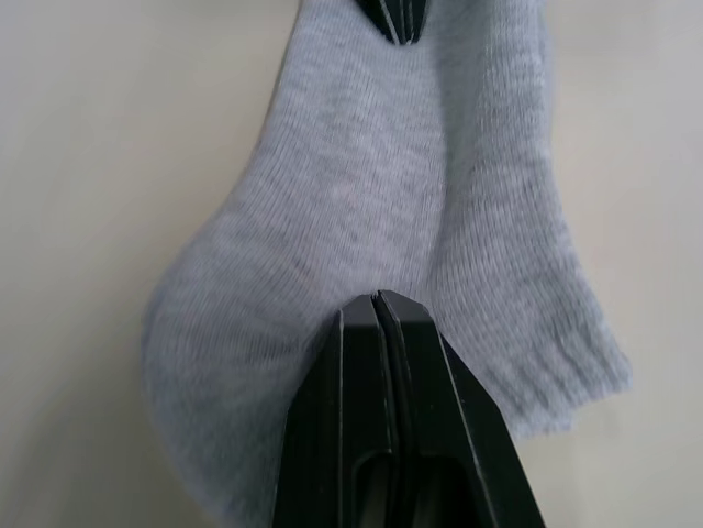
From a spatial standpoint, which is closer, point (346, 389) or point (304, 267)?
point (346, 389)

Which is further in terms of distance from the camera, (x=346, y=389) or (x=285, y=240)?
(x=285, y=240)

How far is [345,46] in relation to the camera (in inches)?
4.86

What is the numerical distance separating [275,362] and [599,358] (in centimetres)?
6.3

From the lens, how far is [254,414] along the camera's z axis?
0.253 ft

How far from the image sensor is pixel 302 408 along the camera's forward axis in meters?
0.063

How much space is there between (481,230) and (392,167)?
0.029m

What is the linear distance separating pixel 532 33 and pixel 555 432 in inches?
4.09

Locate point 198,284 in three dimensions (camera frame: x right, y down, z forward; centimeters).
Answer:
(-3.0, 0.4, 8.6)

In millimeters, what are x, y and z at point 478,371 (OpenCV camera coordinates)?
(26, 21, 83)

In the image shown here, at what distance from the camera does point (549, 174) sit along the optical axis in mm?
102

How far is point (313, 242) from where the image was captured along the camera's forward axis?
9.8 cm

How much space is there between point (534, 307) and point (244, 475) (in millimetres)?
63

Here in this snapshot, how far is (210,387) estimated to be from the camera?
0.077 metres

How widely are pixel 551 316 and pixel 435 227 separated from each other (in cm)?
3.3

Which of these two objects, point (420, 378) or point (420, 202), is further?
point (420, 202)

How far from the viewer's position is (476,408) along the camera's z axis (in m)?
0.061

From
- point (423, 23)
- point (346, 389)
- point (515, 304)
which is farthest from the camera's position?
point (423, 23)

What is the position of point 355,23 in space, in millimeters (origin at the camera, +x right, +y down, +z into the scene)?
(3, -72, 127)

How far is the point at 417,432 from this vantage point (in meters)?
0.057

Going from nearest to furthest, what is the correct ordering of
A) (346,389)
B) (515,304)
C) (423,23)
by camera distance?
(346,389), (515,304), (423,23)

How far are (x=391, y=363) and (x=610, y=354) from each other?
0.047 meters

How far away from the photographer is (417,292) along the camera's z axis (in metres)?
0.094
